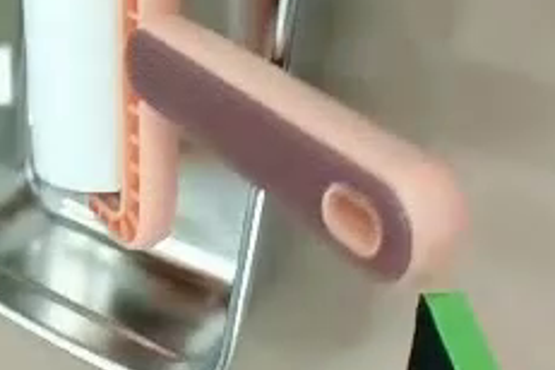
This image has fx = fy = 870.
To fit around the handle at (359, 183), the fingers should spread 2.2 centimetres.
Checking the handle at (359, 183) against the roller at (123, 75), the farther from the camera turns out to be the roller.
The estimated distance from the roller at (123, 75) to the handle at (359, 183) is 10.3 centimetres.
